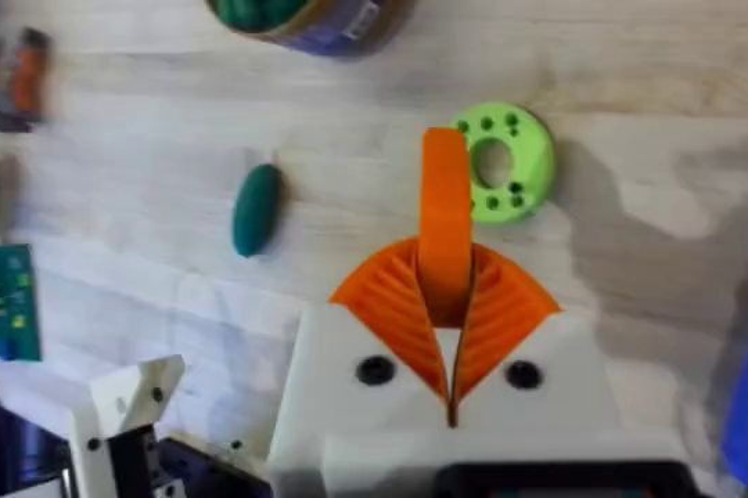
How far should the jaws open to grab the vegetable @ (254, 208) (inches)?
1.7 inches
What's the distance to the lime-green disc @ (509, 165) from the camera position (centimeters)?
38.4 centimeters
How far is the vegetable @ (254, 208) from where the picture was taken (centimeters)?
46.6 centimeters
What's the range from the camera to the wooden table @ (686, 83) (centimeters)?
33.2 centimeters
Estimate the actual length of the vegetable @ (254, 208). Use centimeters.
9.2 centimeters
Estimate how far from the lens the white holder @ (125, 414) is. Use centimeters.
32.9 centimeters
